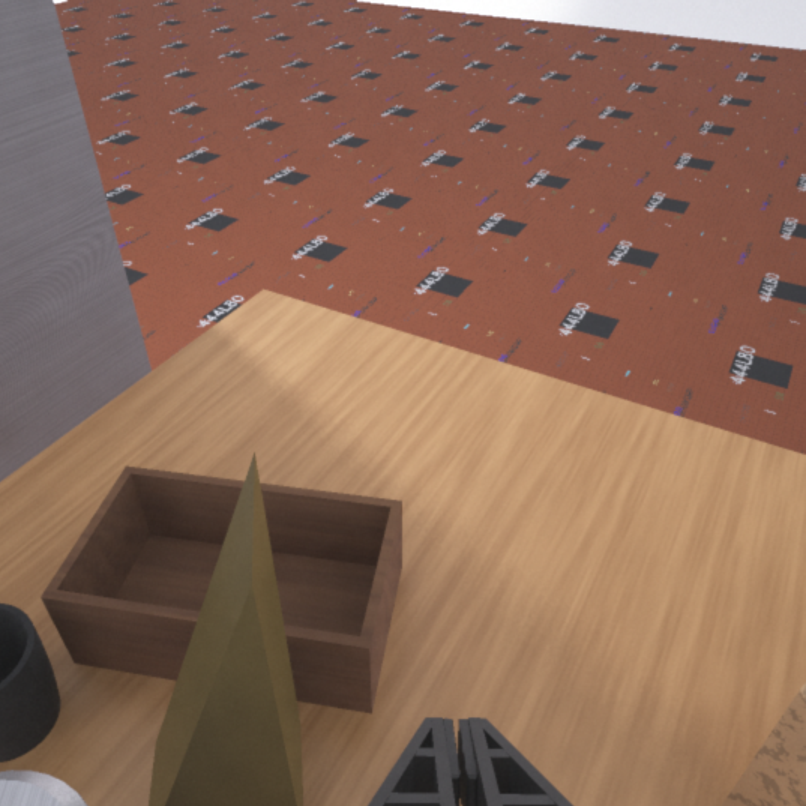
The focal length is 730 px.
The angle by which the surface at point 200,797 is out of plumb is 0 degrees.
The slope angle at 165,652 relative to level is 90 degrees.
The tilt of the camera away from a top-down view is 51 degrees.
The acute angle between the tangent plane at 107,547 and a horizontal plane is 90 degrees.
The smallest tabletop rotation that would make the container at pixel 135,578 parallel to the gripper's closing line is 10 degrees.
